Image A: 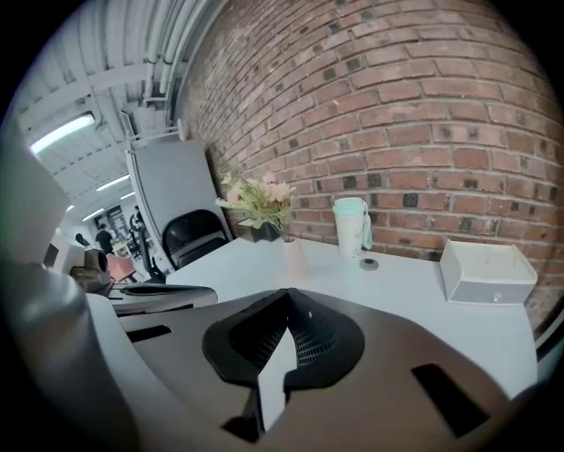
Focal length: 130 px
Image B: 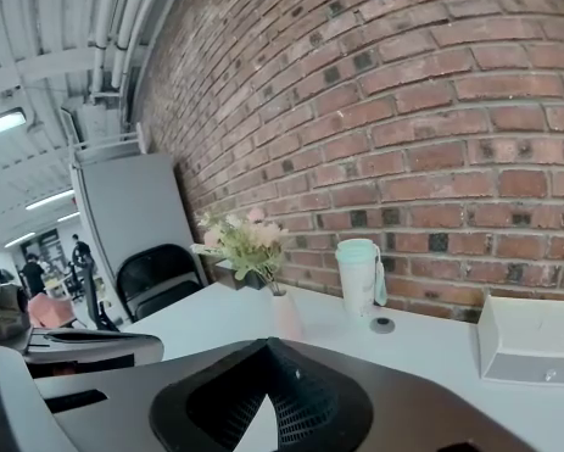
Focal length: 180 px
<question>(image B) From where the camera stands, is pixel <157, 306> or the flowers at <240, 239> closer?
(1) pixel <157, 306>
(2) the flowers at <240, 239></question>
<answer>2</answer>
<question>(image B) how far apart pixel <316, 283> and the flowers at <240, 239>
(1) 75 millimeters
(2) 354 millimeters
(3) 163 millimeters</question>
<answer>2</answer>
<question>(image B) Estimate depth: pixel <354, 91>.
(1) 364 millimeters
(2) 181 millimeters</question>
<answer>1</answer>
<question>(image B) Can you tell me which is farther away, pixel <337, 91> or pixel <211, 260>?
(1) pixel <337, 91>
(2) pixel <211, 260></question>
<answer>2</answer>
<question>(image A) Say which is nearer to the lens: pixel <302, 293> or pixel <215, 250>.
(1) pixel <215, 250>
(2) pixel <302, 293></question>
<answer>2</answer>
